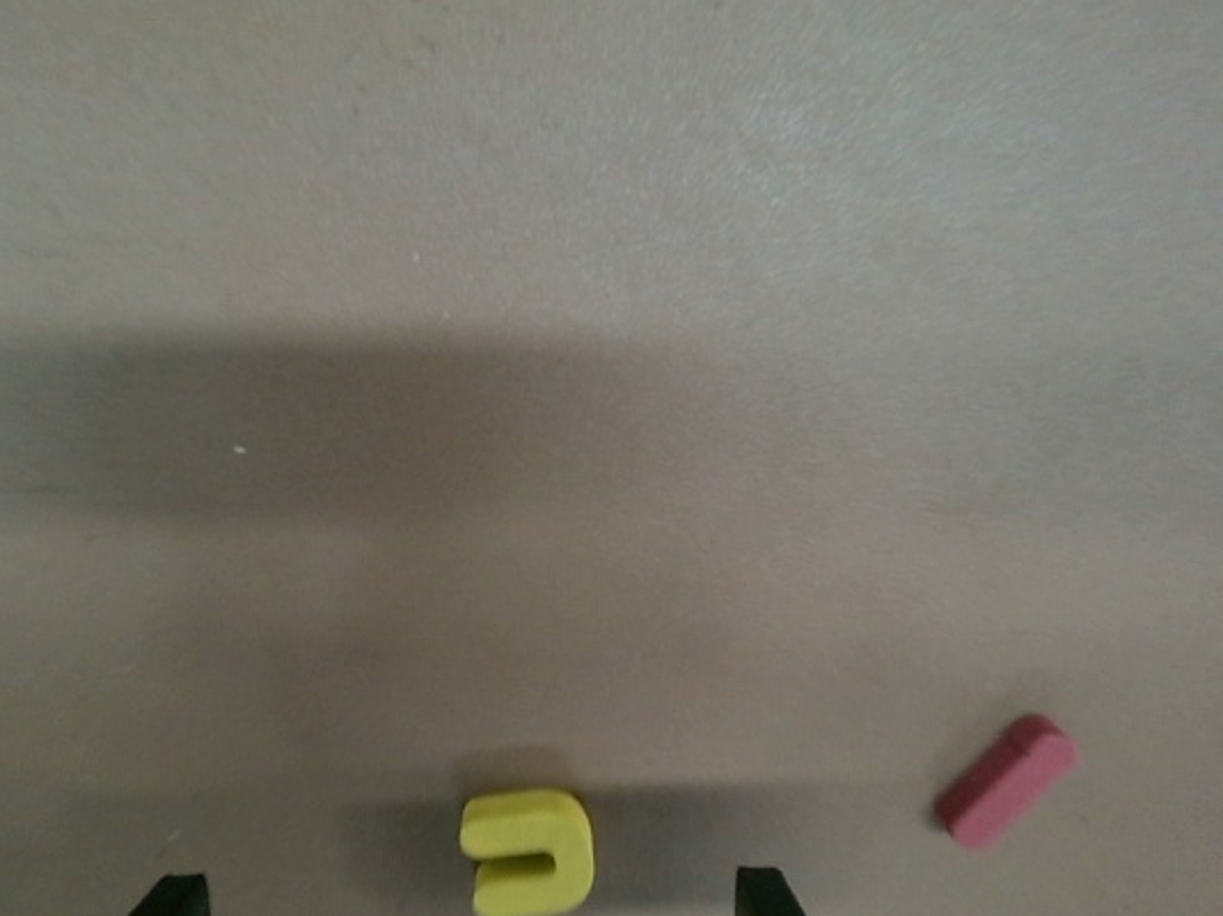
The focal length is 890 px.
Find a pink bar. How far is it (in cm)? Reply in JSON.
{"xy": [1034, 752], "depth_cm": 16.5}
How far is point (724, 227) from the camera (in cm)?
14.3
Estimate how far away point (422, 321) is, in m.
0.147
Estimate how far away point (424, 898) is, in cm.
18.1
